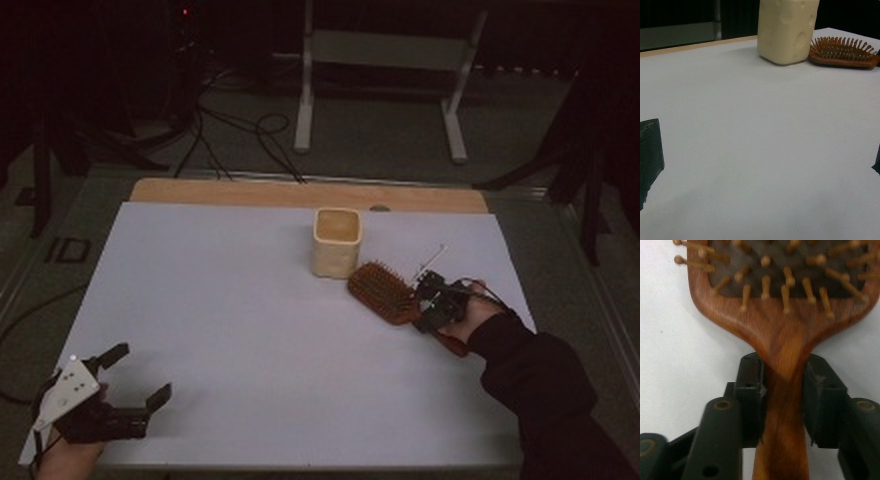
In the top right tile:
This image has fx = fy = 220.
### Tell me whether pixel (667, 12) is closer to the camera than the cup @ (787, 29).
no

### How far is the hairbrush @ (842, 53) away from the cup @ (787, 29)? I need it in cm.
12.8 centimetres

### what depth is the hairbrush @ (842, 53) at
I need it in cm.
42.2 centimetres

### the camera and pixel (800, 193) more than 25 centimetres apart?
no

### What distance separates pixel (861, 121) from the camera? I need it in cm.
27.3 centimetres

### Is the distance from the camera to pixel (779, 135) greater than the distance to pixel (648, 141)?
yes

